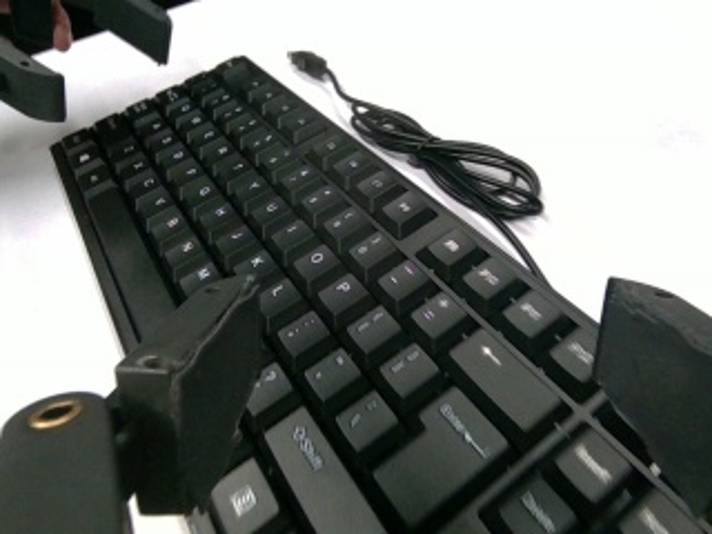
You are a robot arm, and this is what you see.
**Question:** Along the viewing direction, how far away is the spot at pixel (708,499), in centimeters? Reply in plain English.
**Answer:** From the viewpoint of this photo, the spot at pixel (708,499) is 6.1 cm away.

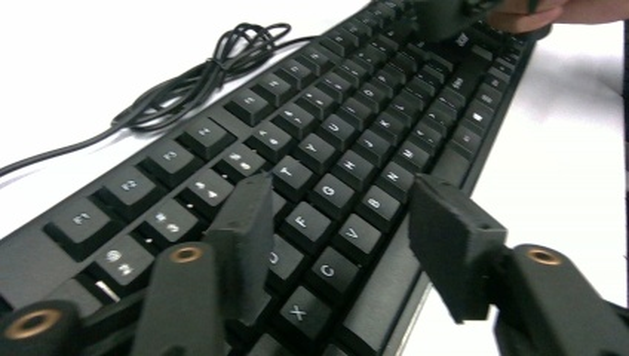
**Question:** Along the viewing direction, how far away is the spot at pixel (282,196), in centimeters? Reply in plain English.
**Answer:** From the viewpoint of this photo, the spot at pixel (282,196) is 13.7 cm away.

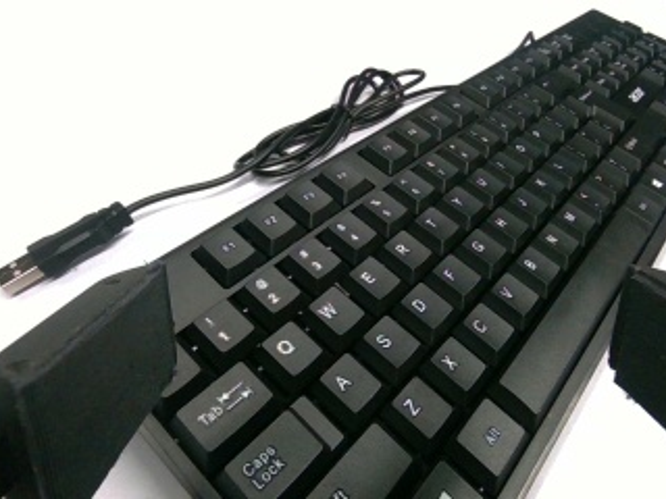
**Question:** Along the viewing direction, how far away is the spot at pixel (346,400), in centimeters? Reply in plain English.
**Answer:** From the viewpoint of this photo, the spot at pixel (346,400) is 12.6 cm away.

